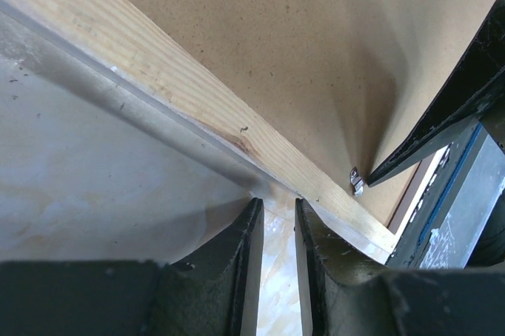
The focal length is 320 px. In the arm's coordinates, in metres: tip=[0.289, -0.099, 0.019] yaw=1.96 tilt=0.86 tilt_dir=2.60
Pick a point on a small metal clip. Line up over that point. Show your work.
Small metal clip: at (357, 180)
Where the gripper would land: (264, 199)
Gap right in the image: about 0.069 m
Gap up in the image: about -0.010 m (measured parallel to the ground, though from here the point appears above the landing spot)
Image right, in the arm's axes = (cos(yaw), sin(yaw)) = (cos(1.96), sin(1.96)) = (-0.379, 0.925)
Image up, in the arm's axes = (-sin(yaw), cos(yaw)) = (-0.925, -0.379)
Move = gap right * image right + gap up * image up = 0.069 * (-0.379, 0.925) + (-0.010) * (-0.925, -0.379) = (-0.017, 0.068) m
Goal = tip + move = (0.289, -0.099) + (-0.017, 0.068) = (0.272, -0.031) m
Distance to move = sqrt((-0.017)^2 + 0.068^2) = 0.070 m
Lined up before the move (within 0.02 m)? 0.070 >= 0.02, so no
